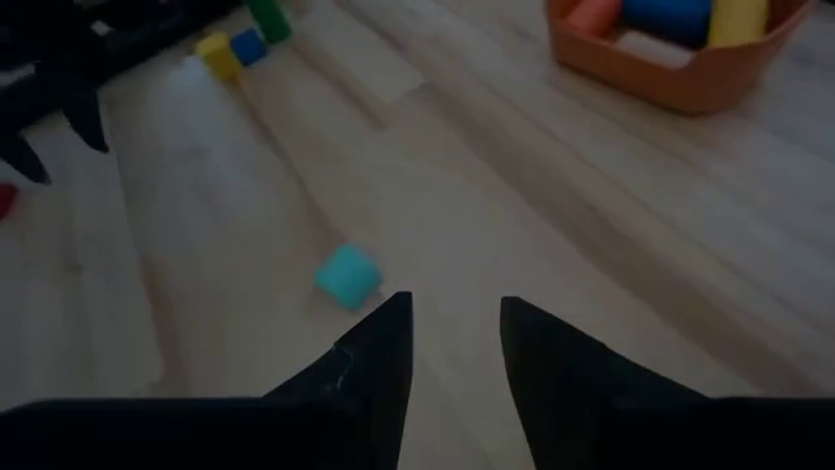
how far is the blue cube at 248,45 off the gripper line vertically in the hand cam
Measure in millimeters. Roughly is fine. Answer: Around 90 millimetres up, I think.
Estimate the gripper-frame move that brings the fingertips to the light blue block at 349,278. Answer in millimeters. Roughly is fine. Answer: The gripper should go 55 millimetres left, 57 millimetres down and 137 millimetres forward.
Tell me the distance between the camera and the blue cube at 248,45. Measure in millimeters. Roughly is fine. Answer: I'd estimate 437 millimetres.
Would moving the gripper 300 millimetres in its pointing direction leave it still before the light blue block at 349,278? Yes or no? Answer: no
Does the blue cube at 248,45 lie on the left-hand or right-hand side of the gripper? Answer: My answer: left.
